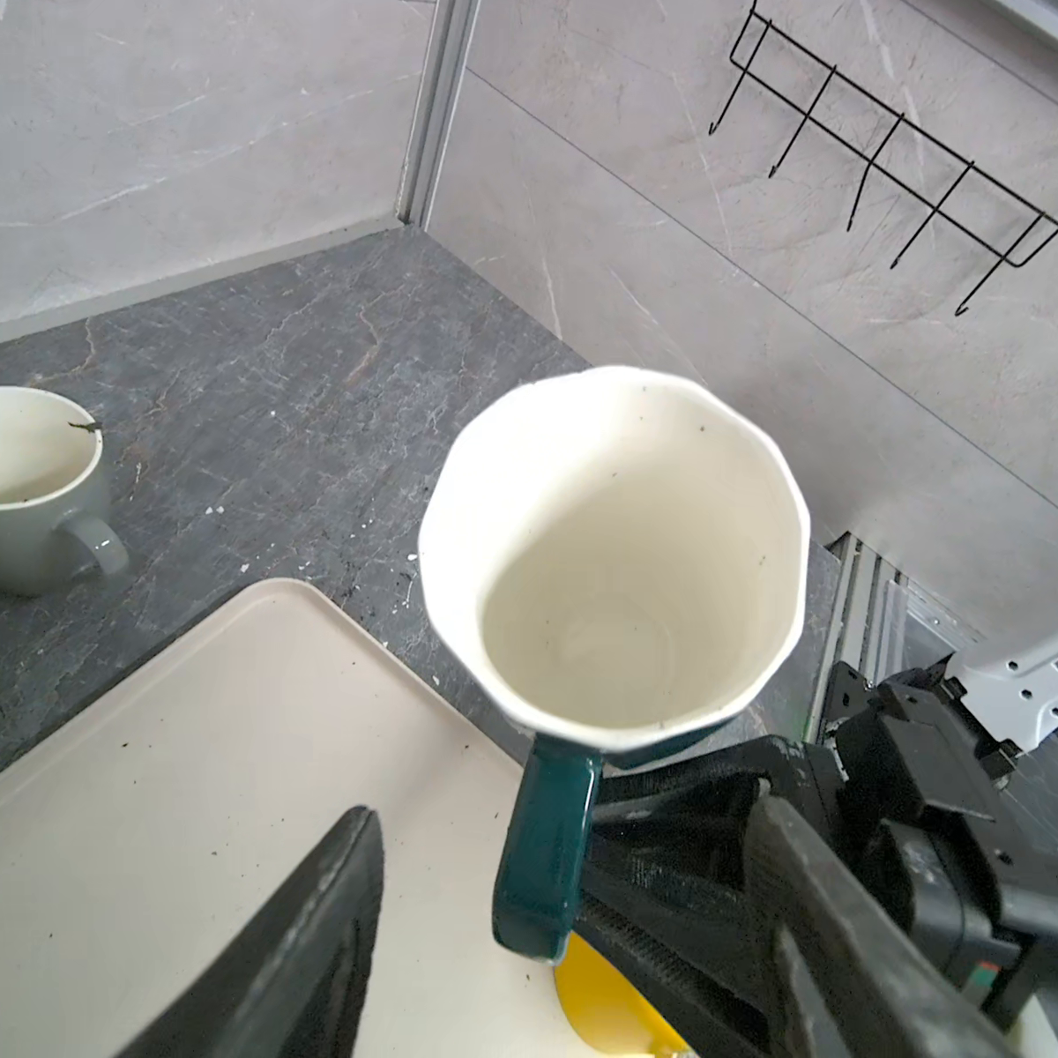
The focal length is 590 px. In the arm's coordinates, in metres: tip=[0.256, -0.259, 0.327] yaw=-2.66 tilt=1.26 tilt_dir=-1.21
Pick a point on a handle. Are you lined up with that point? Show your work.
Handle: pixel (546, 852)
Going straight down, the gripper lands at: (514, 887)
Offset right in the picture ≈ 0.006 m
Offset up in the picture ≈ 0.006 m
Picture right, in the arm's axes = (cos(yaw), sin(yaw)) = (cos(-2.66), sin(-2.66)) = (-0.886, -0.463)
Picture up, in the arm's axes = (-sin(yaw), cos(yaw)) = (0.463, -0.886)
Move = offset right × picture right + offset up × picture up = 0.006 × (-0.886, -0.463) + 0.006 × (0.463, -0.886) = (-0.003, -0.008) m
New position = tip + move = (0.256, -0.259) + (-0.003, -0.008) = (0.253, -0.267) m
Length of the move = √((-0.003)² + (-0.008)²) = 0.009 m
Lined up (within 0.02 m)? 0.009 < 0.02, so yes
